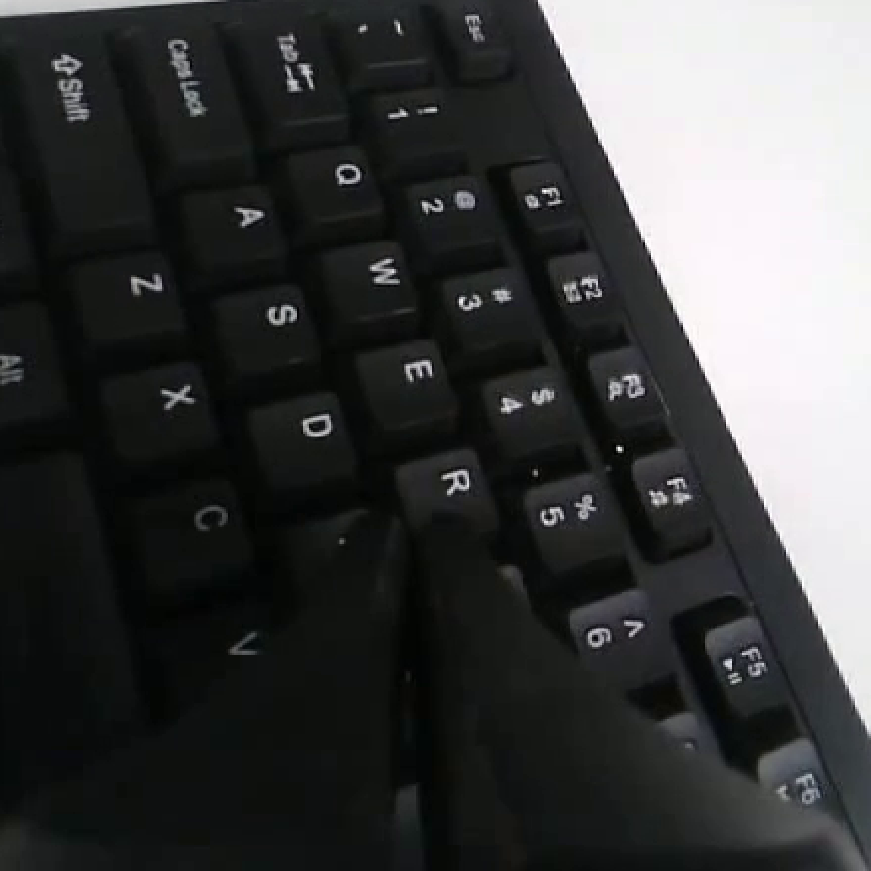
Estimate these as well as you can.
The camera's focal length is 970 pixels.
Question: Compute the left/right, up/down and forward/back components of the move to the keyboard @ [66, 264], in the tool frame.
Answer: left 5.1cm / up 3.6cm / forward 4.4cm

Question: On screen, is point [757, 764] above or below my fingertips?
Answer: below

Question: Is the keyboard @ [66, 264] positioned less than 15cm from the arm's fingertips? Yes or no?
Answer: yes

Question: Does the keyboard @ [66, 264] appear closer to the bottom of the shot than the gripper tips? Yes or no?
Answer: no

